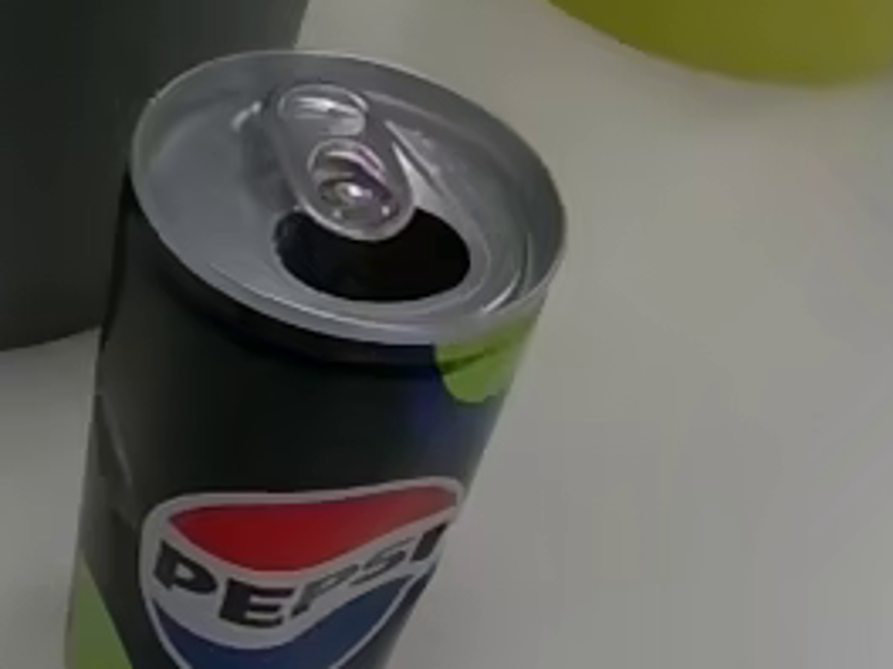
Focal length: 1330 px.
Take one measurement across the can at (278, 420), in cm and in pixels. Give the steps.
Real size ~ 5.0 cm
Edges: (100, 350), (465, 494)
Size in the image = sqrt((465 - 100)**2 + (494 - 350)**2) = 392 px
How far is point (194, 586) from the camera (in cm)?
17.2
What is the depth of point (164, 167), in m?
0.153
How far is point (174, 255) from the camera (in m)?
0.143
